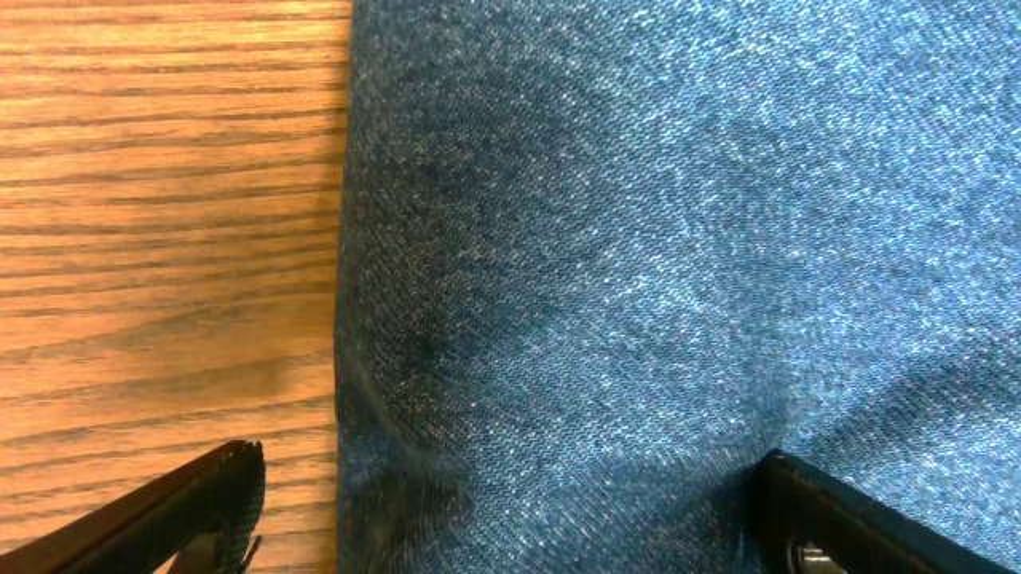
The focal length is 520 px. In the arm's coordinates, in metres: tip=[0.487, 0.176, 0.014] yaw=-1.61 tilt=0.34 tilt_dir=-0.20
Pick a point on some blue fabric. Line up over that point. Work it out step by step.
Blue fabric: at (681, 222)
Going straight down, the gripper lands at: (506, 471)
Error right in the image ≈ 0.028 m
Error up in the image ≈ 0.046 m
Image right, in the arm's axes = (cos(yaw), sin(yaw)) = (cos(-1.61), sin(-1.61)) = (-0.039, -0.999)
Image up, in the arm's axes = (-sin(yaw), cos(yaw)) = (0.999, -0.039)
Move = error right × image right + error up × image up = 0.028 × (-0.039, -0.999) + 0.046 × (0.999, -0.039) = (0.045, -0.030) m
Goal = tip + move = (0.487, 0.176) + (0.045, -0.030) = (0.532, 0.146) m
Length of the move = √(0.045² + (-0.030)²) = 0.054 m
Lined up before moving (within 0.02 m)? 0.054 ≥ 0.02, so no
